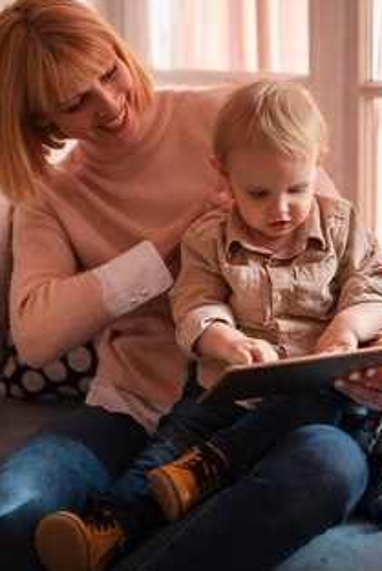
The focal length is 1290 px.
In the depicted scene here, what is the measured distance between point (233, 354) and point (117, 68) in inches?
24.9

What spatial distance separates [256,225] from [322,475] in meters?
0.40

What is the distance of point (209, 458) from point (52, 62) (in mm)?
714

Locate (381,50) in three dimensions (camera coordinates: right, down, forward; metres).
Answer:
(0.38, -0.47, 2.56)

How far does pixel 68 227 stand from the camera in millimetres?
2301

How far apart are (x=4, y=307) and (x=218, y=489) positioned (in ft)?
3.03

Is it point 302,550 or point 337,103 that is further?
point 337,103

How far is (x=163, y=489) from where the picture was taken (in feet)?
6.04

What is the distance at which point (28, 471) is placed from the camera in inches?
79.7

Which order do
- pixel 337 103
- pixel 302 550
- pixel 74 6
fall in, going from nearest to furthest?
1. pixel 302 550
2. pixel 74 6
3. pixel 337 103

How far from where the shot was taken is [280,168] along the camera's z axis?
189 cm

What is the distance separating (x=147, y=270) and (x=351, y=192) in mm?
626

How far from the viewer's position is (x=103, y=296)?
2.15 m

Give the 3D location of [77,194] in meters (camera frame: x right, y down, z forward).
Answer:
(-0.21, -0.17, 2.33)

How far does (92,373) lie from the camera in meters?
2.57

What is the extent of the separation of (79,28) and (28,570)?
2.91 feet

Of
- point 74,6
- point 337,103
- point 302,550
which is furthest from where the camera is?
point 337,103

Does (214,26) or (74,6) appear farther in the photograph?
(214,26)

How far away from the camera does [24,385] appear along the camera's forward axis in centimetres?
258

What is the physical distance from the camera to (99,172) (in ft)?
7.65

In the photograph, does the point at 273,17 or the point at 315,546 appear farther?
the point at 273,17

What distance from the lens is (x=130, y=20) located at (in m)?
2.99

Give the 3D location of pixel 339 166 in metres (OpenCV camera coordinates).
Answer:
(0.30, -0.24, 2.62)
